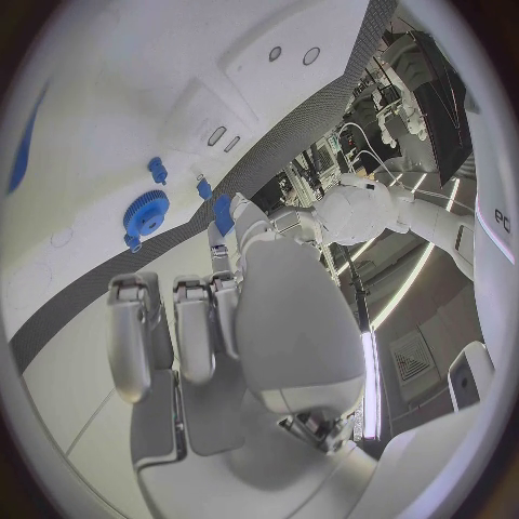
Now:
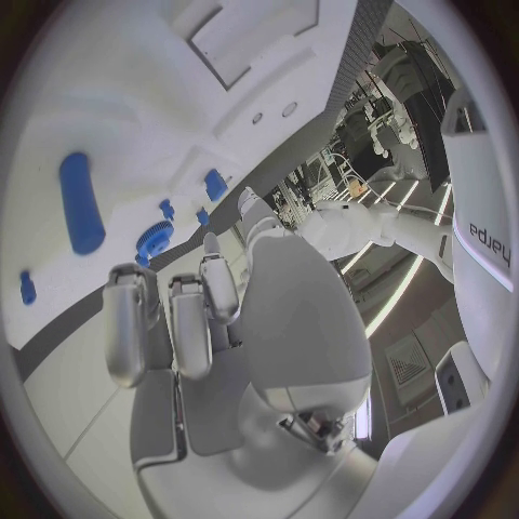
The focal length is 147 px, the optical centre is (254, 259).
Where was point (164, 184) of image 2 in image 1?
[152, 129]
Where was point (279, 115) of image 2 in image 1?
[299, 59]
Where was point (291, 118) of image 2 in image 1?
[311, 69]
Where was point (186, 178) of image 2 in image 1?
[182, 126]
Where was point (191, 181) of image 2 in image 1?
[189, 131]
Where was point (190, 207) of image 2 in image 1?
[189, 173]
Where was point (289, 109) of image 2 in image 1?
[311, 55]
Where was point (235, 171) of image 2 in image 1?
[244, 130]
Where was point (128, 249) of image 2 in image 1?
[111, 224]
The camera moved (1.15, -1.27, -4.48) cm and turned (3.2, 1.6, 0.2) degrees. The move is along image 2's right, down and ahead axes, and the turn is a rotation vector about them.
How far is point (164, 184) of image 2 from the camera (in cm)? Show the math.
Same point in image 1: (152, 129)
Lens distortion: too large to triangulate
Depth ≈ 12.3 cm
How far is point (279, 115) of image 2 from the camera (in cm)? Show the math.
Same point in image 1: (299, 59)
Lens distortion: too large to triangulate
Depth ≈ 14.3 cm
